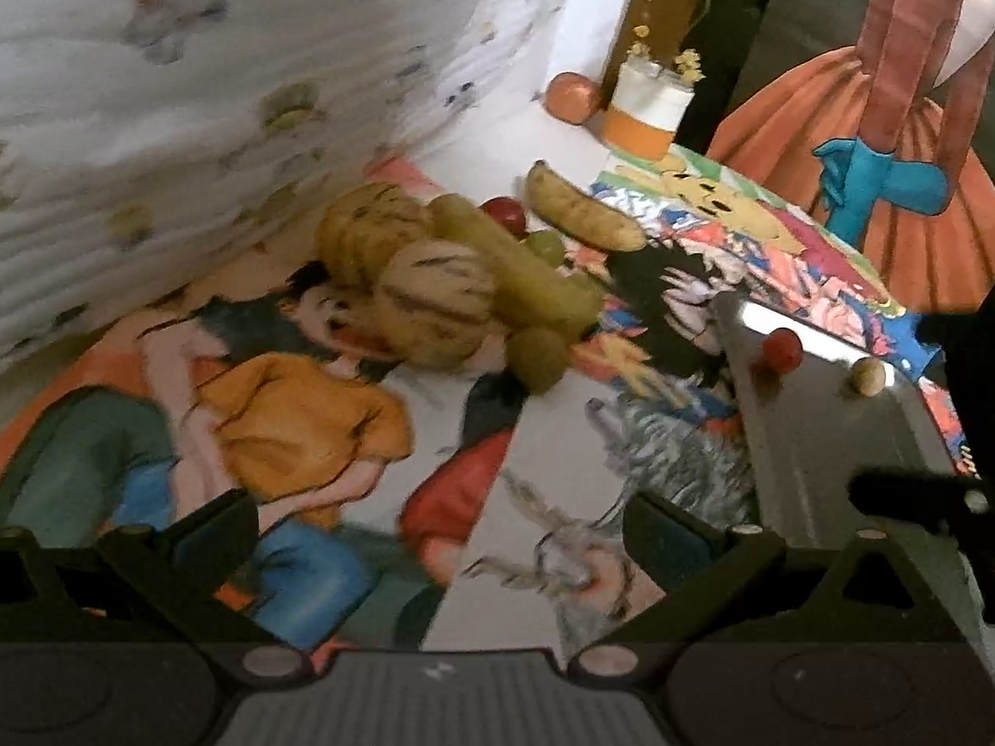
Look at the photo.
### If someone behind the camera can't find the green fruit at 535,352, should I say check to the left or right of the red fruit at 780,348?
left

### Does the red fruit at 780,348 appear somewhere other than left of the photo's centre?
yes

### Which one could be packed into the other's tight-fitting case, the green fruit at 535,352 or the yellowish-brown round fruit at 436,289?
the green fruit

